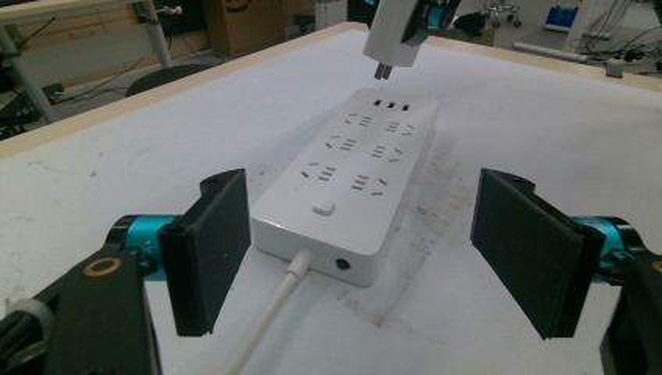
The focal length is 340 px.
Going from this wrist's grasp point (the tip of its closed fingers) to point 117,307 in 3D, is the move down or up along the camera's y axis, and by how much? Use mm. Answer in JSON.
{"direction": "down", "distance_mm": 17}

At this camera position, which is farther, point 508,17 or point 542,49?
point 508,17

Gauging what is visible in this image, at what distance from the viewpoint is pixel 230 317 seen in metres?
0.191

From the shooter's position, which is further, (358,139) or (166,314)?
(358,139)

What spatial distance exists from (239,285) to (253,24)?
9.106 feet

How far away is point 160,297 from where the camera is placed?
0.661ft

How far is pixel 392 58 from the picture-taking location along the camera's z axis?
253mm

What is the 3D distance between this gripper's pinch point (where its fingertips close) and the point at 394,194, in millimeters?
121

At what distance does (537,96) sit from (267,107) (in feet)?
1.086

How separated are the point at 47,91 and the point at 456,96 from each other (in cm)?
229.2

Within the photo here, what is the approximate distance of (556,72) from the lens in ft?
1.569

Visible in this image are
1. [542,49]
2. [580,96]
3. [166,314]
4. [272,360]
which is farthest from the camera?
[542,49]

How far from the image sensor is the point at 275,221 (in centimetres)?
20.8

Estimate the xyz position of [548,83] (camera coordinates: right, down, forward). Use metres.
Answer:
(0.290, -0.138, 0.448)

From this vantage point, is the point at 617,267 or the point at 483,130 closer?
the point at 617,267

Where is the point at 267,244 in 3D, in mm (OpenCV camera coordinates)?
(-41, 37, 219)

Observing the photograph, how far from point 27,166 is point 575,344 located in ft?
1.444

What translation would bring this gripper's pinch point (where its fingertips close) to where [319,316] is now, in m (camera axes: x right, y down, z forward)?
(-0.017, 0.071, 0.080)

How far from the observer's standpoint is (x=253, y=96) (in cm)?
41.9

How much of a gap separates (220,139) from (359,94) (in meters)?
0.149

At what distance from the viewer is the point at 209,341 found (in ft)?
0.594

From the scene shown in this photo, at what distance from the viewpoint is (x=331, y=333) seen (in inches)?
7.24

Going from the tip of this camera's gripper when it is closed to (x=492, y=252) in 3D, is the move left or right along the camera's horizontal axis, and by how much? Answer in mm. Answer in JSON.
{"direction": "right", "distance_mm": 37}

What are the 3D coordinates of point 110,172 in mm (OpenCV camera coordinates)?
(-197, -13, 300)

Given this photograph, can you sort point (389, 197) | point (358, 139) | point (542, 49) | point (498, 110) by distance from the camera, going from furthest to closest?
point (542, 49) → point (498, 110) → point (358, 139) → point (389, 197)

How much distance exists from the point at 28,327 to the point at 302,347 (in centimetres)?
14.0

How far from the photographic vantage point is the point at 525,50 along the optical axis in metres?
2.665
